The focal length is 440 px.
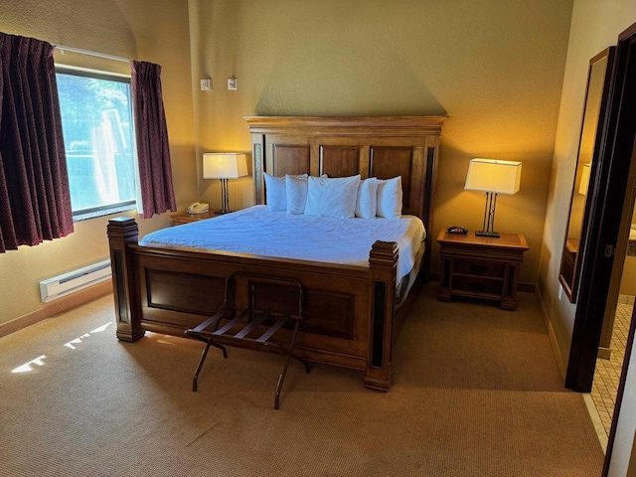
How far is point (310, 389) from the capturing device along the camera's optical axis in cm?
252

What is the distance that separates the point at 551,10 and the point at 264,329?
137 inches

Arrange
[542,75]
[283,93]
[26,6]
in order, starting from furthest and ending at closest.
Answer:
[283,93] > [542,75] > [26,6]

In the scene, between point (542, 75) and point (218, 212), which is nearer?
point (542, 75)

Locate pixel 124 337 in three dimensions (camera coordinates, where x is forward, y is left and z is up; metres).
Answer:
(3.07, 1.36, -0.70)

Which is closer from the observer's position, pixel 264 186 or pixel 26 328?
pixel 26 328

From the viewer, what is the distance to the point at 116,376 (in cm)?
264

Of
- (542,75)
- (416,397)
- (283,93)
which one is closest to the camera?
(416,397)

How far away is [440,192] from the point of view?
168 inches

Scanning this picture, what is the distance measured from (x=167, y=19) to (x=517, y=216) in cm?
398

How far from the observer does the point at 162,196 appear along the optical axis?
4508mm

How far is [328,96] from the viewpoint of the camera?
4.46 meters

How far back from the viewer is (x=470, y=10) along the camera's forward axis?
12.6ft

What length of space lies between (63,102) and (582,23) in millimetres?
4082

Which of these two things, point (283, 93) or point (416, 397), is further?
point (283, 93)

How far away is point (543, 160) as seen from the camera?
392cm

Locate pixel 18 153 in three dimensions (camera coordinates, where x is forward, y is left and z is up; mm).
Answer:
(3010, 2066, 586)

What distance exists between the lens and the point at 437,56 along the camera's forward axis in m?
4.02

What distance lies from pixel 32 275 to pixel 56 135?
1086mm

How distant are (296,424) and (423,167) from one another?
2.71 m

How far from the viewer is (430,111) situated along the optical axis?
4.15 m

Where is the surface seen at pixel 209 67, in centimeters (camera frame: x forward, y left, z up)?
(483, 120, 190)

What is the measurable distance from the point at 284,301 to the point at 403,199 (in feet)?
6.55
